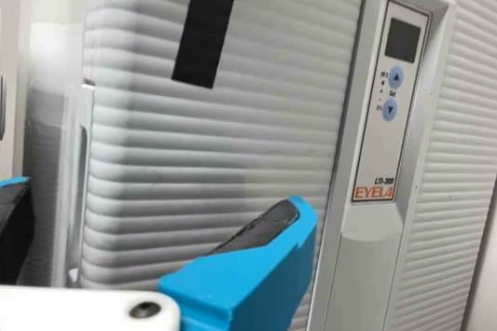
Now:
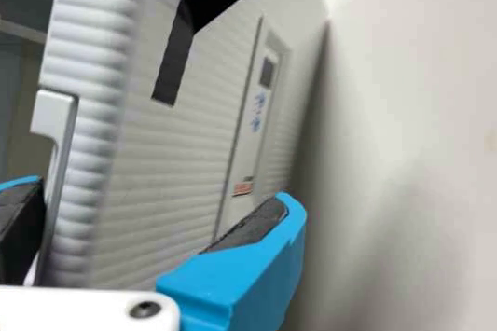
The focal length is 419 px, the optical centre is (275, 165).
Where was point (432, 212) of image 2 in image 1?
out of view
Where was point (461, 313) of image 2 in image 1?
out of view
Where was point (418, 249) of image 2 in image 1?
out of view
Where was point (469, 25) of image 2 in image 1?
out of view
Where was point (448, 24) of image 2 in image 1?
out of view
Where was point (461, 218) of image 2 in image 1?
out of view
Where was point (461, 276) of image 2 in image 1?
out of view
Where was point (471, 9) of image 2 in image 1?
out of view
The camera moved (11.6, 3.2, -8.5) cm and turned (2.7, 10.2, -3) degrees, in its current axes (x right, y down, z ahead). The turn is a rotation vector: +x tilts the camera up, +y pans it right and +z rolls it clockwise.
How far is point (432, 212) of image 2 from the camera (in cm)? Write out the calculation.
Same point in image 1: out of view, so can't triangulate
Depth ≈ 44.3 cm
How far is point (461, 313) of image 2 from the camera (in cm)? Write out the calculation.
Same point in image 1: out of view, so can't triangulate
Depth ≈ 42.9 cm
